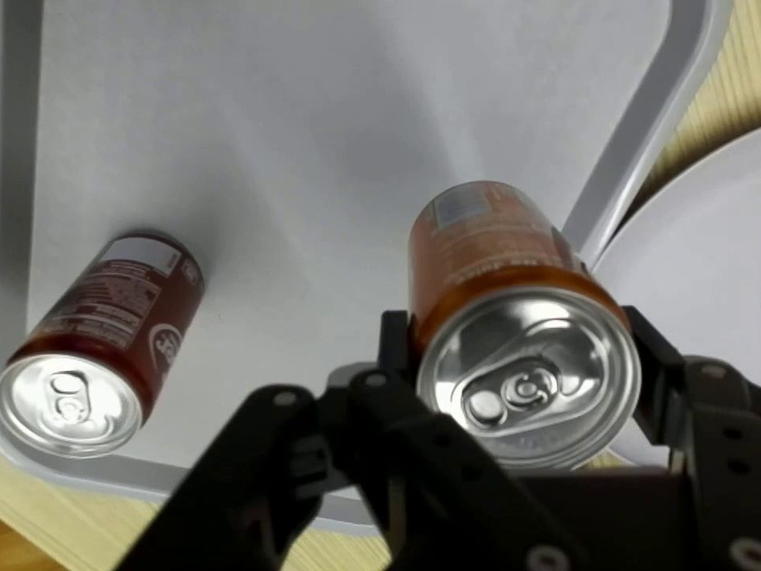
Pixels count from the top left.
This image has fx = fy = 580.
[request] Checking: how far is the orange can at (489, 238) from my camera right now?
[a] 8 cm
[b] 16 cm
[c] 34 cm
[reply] b
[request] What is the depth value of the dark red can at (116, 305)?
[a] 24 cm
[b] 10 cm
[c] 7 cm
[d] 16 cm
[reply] a
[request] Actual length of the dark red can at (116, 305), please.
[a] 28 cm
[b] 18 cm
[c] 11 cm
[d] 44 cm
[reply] c
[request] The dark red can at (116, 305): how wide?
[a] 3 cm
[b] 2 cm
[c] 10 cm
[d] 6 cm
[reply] d
